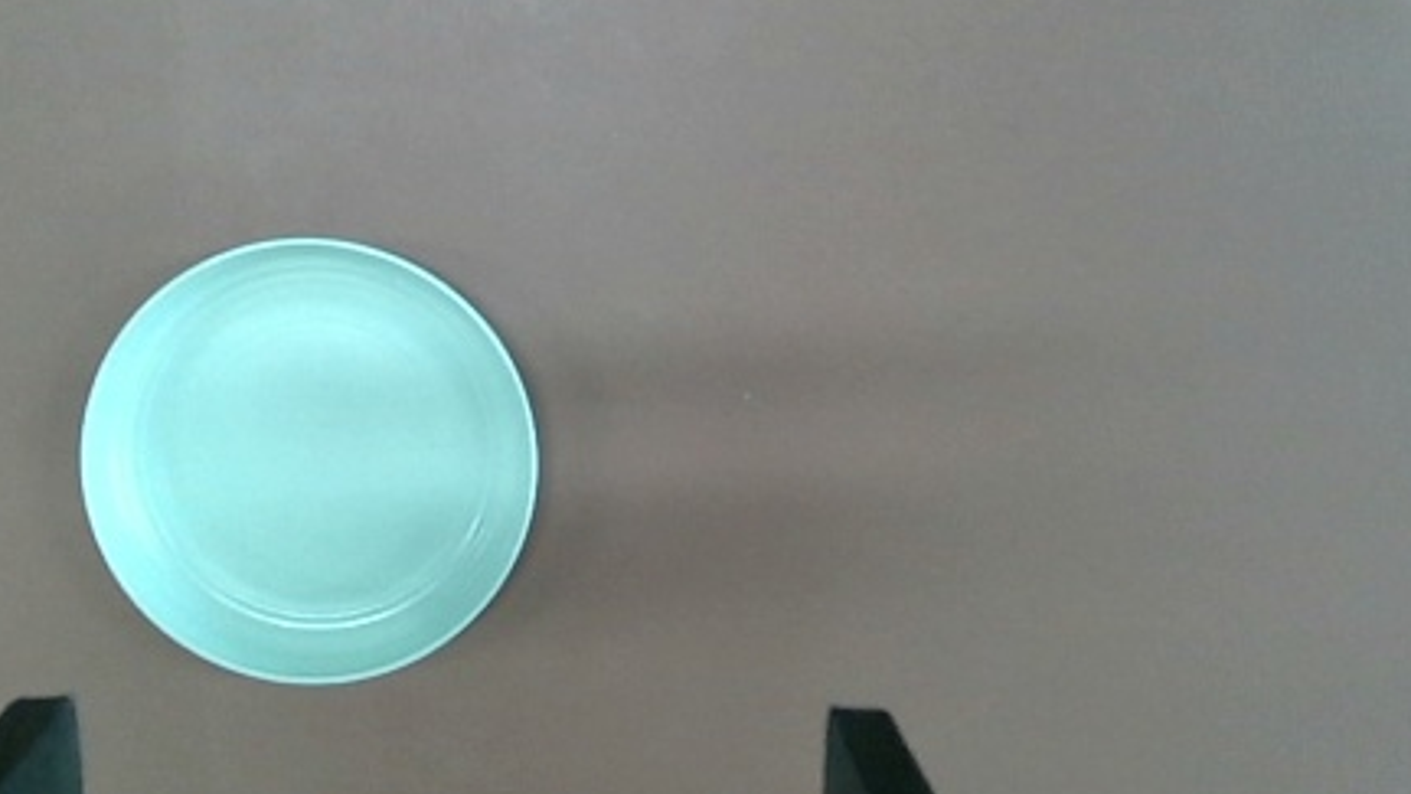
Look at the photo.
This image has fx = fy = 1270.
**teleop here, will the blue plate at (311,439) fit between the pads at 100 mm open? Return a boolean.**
false

